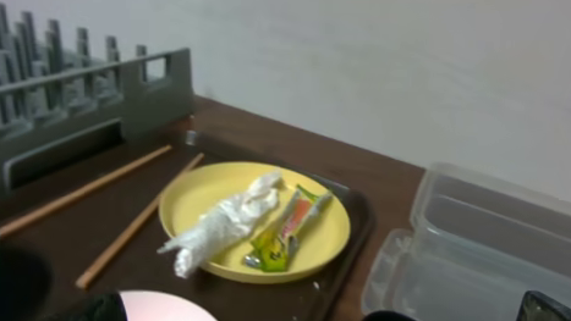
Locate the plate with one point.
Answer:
(331, 232)

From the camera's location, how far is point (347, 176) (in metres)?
0.532

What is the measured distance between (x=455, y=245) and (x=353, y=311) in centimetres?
10.6

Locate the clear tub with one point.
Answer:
[541, 267]

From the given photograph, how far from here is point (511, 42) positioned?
49.4 cm

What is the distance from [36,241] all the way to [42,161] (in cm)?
10.5

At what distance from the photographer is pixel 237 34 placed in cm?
64.5

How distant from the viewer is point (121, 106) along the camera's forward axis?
0.497 metres

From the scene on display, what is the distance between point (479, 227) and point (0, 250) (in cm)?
41.5

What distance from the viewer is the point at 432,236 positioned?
0.267 m

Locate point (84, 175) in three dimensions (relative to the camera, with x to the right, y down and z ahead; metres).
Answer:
(-0.210, 0.016, 0.433)

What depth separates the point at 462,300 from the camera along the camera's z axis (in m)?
0.277

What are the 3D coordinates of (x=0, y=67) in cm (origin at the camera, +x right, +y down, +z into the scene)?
(-39.7, -12.9, 59.1)

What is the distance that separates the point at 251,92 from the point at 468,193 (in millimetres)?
410

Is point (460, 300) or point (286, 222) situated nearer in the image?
point (460, 300)

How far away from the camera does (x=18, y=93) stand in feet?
1.247

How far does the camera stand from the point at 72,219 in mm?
371

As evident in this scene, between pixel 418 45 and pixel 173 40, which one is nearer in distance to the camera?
pixel 418 45

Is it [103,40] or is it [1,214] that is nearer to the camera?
[1,214]
